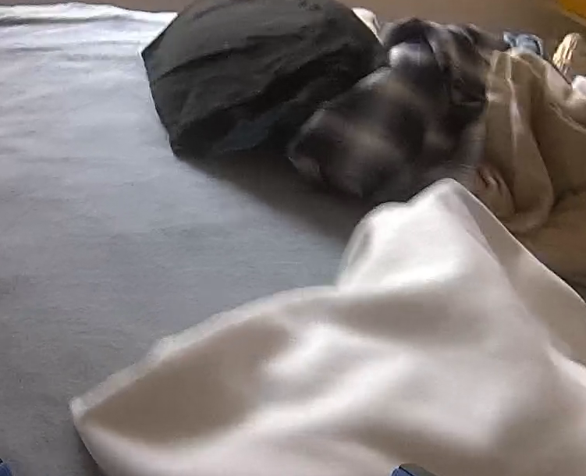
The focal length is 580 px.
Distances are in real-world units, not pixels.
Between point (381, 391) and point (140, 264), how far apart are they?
0.591ft

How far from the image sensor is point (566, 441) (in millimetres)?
192

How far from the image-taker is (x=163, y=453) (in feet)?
0.627

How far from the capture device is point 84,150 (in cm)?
44.3

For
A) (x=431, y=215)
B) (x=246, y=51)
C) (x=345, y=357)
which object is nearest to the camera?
(x=345, y=357)

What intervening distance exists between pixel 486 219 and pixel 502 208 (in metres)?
0.143

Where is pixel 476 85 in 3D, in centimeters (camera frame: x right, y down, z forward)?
(15.8, -13.2, 47.4)

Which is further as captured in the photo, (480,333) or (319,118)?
(319,118)

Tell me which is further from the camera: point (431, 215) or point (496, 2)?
point (496, 2)

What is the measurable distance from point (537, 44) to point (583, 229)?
1.149 feet

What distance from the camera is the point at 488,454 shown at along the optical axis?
184 mm

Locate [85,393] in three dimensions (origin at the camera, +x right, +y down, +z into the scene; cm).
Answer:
(-9.2, 6.9, 24.4)

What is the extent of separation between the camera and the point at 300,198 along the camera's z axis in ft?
1.432

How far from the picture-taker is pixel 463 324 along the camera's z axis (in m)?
0.228

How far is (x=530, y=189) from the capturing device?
16.90 inches

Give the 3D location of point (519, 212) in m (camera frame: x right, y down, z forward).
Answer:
(0.177, -0.024, 0.437)

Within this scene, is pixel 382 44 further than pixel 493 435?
Yes

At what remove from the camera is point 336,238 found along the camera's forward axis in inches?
15.81

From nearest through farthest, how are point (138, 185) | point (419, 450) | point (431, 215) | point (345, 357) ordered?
1. point (419, 450)
2. point (345, 357)
3. point (431, 215)
4. point (138, 185)

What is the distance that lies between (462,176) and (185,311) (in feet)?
0.779

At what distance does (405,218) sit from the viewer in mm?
297

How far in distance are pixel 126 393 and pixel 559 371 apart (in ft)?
0.571

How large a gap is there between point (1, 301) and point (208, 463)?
0.166 metres
